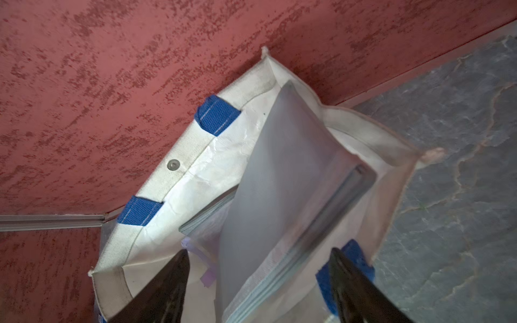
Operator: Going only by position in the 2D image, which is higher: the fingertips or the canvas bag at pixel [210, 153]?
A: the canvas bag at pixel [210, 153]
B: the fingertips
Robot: A
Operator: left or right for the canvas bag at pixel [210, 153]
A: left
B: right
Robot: A
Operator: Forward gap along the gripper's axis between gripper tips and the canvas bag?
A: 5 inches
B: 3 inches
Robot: A
